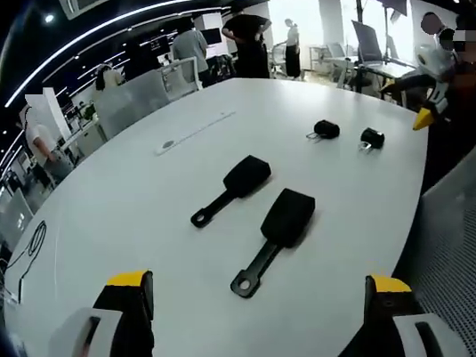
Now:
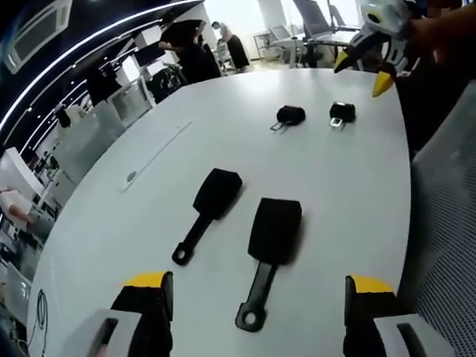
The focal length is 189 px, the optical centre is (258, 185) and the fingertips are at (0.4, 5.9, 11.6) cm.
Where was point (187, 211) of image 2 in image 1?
[215, 185]
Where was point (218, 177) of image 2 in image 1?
[251, 163]
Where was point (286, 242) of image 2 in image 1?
[295, 229]
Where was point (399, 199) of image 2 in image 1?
[401, 222]
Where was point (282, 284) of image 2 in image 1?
[282, 263]
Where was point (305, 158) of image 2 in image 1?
[330, 167]
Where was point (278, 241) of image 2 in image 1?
[288, 227]
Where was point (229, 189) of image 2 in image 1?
[258, 175]
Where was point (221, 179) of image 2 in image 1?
[253, 165]
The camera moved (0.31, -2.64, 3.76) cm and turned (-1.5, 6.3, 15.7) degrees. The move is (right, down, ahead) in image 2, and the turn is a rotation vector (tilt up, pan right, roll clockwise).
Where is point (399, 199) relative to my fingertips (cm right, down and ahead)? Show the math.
In image 1: (401, 222)
Lens distortion: too large to triangulate
Depth ≈ 20.3 cm
Right of the camera ≈ 19.2 cm
Down from the camera ≈ 1.9 cm
Offset = (right, down, depth) - fingertips = (19.2, 1.9, 20.3) - (0.4, 5.9, 11.6) = (18.8, -4.0, 8.7) cm
Between the fingers? no
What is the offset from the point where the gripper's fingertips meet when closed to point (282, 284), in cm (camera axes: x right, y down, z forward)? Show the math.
In image 1: (282, 263)
Lens distortion: too large to triangulate
Depth ≈ 18.6 cm
Right of the camera ≈ 2.7 cm
Down from the camera ≈ 10.8 cm
Offset = (right, down, depth) - fingertips = (2.7, 10.8, 18.6) - (0.4, 5.9, 11.6) = (2.3, 4.9, 7.0) cm
Between the fingers? no
